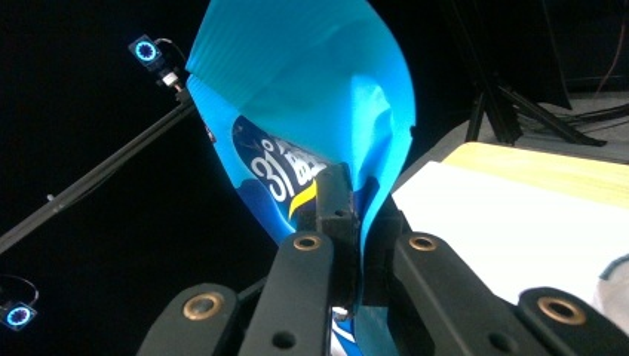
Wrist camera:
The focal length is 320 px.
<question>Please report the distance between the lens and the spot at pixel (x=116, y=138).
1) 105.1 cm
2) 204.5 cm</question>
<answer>1)</answer>
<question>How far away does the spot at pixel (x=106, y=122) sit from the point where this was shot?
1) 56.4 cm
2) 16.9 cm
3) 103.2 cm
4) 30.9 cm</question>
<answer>3)</answer>
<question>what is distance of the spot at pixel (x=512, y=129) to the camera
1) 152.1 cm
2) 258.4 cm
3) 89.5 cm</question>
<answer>1)</answer>
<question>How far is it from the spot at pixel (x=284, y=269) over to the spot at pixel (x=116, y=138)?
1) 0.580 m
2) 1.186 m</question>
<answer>2)</answer>
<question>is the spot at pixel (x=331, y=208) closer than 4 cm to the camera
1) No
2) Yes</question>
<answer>1)</answer>
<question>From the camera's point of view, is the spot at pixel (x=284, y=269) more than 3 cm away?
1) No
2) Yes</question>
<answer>2)</answer>
